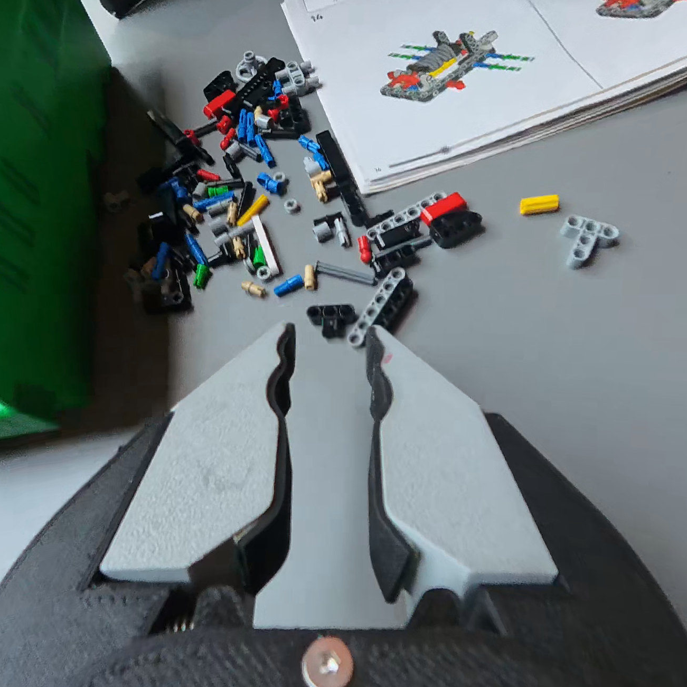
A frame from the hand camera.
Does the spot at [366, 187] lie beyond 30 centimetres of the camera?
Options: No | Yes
No
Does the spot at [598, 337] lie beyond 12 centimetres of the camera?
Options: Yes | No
Yes
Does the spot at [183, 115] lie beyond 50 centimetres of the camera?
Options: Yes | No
No
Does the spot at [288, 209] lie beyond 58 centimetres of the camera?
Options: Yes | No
No
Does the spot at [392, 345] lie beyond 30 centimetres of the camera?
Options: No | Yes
No
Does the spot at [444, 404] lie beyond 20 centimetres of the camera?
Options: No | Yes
No
